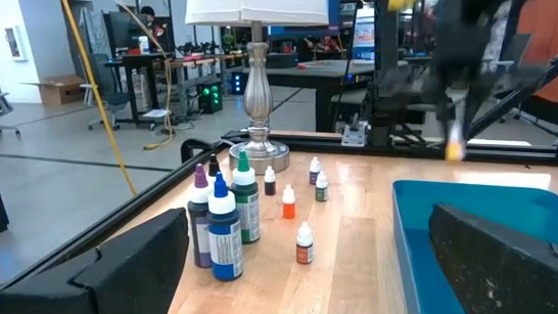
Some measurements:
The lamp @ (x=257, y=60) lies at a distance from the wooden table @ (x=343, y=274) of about 0.406 meters.
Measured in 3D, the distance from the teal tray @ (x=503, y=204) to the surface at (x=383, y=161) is 0.297 meters.
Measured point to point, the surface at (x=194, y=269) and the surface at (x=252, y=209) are 0.096 meters apart.
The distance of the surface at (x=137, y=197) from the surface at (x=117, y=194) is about 2.058 meters.
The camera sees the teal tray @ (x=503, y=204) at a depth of 0.399 meters.
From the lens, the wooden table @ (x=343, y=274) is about 0.361 meters away.
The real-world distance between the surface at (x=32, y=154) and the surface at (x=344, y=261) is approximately 3.768 meters.
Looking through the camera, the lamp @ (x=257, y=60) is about 0.606 meters away.
